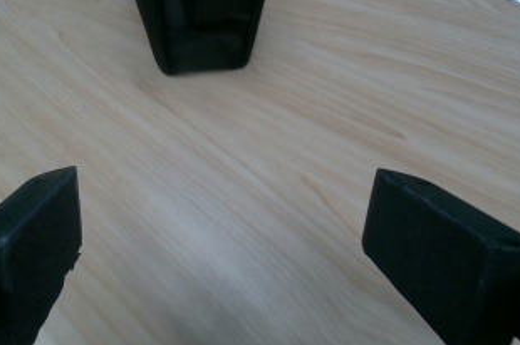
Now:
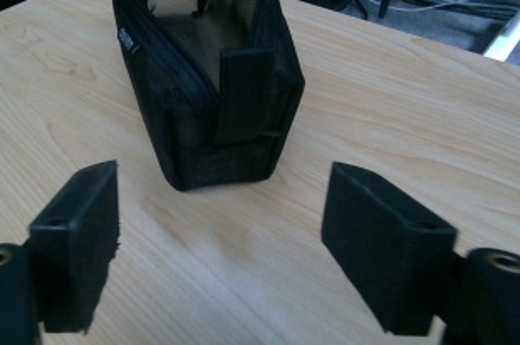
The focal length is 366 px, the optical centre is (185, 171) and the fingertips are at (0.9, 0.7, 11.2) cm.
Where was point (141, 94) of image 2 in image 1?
out of view
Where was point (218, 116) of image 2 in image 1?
out of view
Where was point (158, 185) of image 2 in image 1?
[152, 72]
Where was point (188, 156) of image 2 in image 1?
[175, 38]
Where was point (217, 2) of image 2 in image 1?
out of view
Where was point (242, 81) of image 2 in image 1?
out of view
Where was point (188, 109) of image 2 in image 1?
out of view
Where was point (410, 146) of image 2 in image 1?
[366, 47]
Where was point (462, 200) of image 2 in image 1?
[403, 82]
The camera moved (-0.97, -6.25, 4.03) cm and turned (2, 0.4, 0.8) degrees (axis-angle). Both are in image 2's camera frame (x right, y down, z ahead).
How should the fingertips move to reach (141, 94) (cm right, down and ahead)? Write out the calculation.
In image 1: out of view, so can't triangulate
Depth ≈ 16.4 cm
Right of the camera = (x − centre x) × depth ÷ focal length = (141 − 185) × 16.4 ÷ 366 = -2.0 cm
Down from the camera = (y − centre y) × depth ÷ focal length = (94 − 171) × 16.4 ÷ 366 = -3.5 cm
Offset = (right, down, depth) − fingertips = (-2.0, -3.5, 16.4) − (0.9, 0.7, 11.2) = (-2.9, -4.2, 5.2) cm
Between the fingers? no
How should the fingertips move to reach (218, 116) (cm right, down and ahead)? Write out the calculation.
In image 1: out of view, so can't triangulate
Depth ≈ 14.7 cm
Right of the camera = (x − centre x) × depth ÷ focal length = (218 − 185) × 14.7 ÷ 366 = 1.3 cm
Down from the camera = (y − centre y) × depth ÷ focal length = (116 − 171) × 14.7 ÷ 366 = -2.2 cm
Offset = (right, down, depth) − fingertips = (1.3, -2.2, 14.7) − (0.9, 0.7, 11.2) = (0.4, -2.9, 3.5) cm
Between the fingers? no
